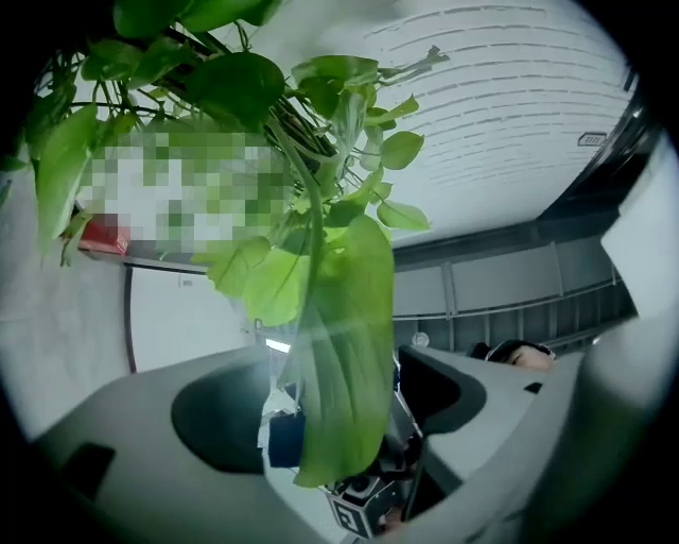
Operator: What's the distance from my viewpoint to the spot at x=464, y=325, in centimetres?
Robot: 168.0 cm
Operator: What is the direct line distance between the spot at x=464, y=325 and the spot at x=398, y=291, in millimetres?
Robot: 998 mm
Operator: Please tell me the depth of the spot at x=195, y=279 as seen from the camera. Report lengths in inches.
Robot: 127.4 in
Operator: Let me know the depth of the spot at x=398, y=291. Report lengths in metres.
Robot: 1.880 m
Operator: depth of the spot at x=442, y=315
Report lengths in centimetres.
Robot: 155.3 cm
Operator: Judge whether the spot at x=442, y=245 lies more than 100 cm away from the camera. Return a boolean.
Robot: True
